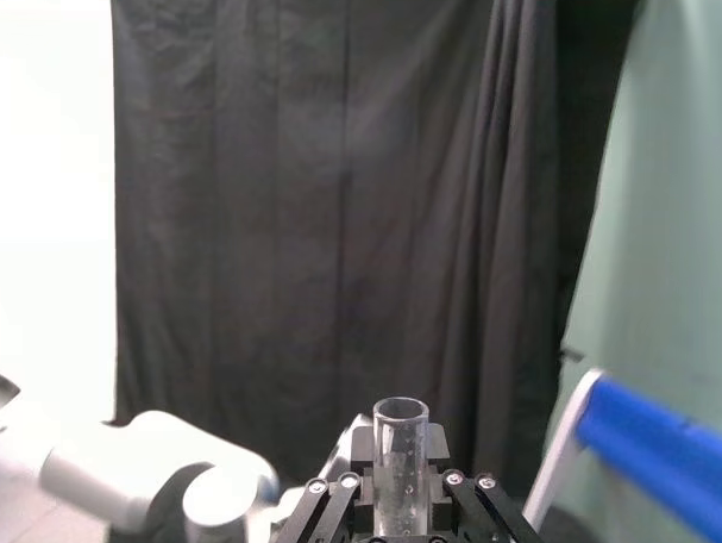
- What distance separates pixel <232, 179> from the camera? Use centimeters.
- about 126.1 centimeters
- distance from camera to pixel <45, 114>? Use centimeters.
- about 146.1 centimeters
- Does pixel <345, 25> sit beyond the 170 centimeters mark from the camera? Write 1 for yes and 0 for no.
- 0
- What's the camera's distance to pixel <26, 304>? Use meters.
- about 1.627 meters
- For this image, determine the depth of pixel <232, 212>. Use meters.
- about 1.267 meters
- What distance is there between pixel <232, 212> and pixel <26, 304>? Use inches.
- about 36.6 inches
